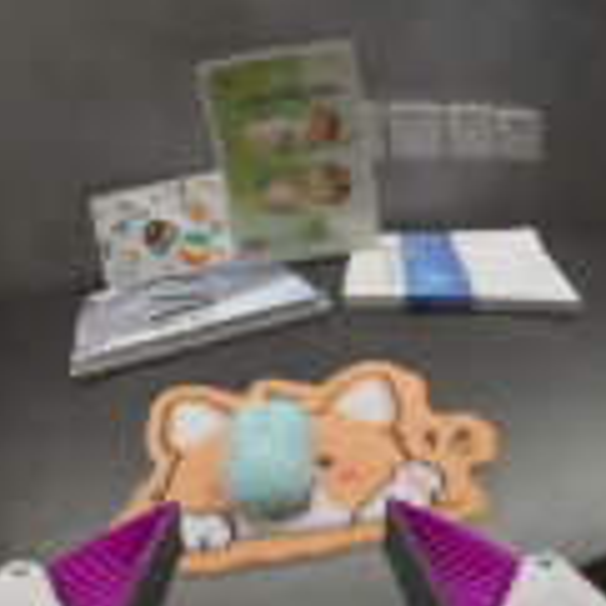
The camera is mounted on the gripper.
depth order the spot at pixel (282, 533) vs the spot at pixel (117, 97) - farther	the spot at pixel (117, 97)
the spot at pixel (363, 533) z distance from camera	9 inches
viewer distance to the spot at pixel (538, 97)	25 inches
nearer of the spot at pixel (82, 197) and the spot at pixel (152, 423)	the spot at pixel (152, 423)
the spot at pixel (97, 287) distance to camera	27 inches
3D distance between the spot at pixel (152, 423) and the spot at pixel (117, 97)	21 inches
